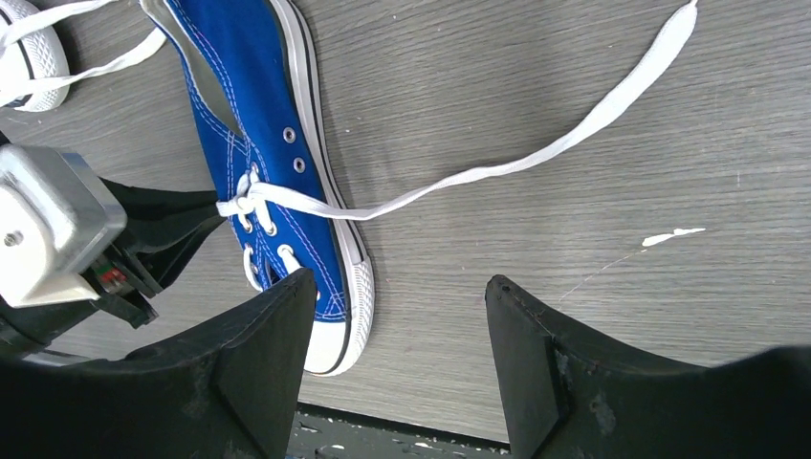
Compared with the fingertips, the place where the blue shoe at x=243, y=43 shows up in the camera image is higher.
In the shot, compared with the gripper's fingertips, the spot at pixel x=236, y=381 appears lower.
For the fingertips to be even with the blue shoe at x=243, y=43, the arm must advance 122 millimeters.
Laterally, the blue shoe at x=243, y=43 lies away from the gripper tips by 80 millimeters to the left.
